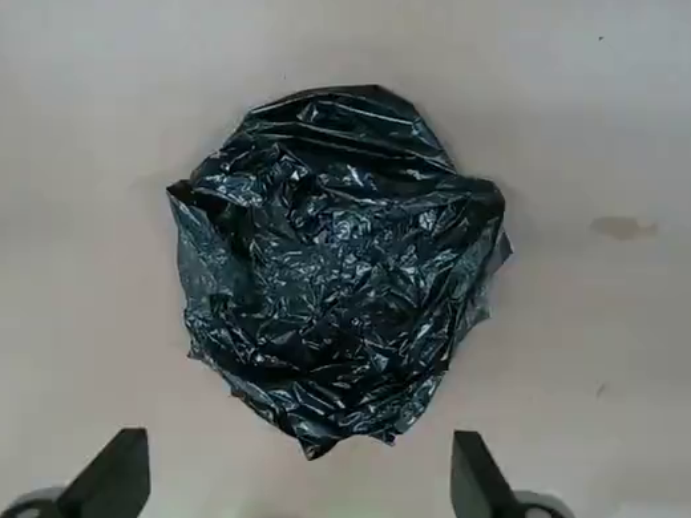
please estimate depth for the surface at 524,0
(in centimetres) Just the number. 47.8
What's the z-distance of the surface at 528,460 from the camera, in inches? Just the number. 26.0
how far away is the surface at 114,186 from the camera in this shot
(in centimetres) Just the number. 52.7
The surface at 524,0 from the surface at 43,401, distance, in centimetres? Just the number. 69.2
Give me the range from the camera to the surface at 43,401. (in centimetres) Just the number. 61.9
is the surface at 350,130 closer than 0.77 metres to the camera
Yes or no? yes
